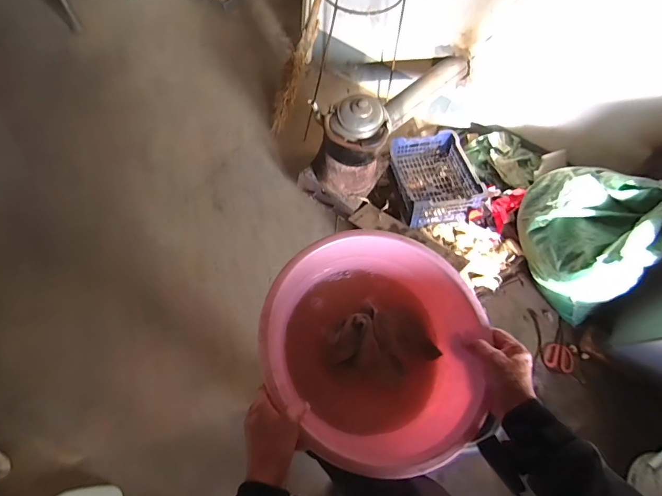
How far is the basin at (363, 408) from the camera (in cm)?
65.1
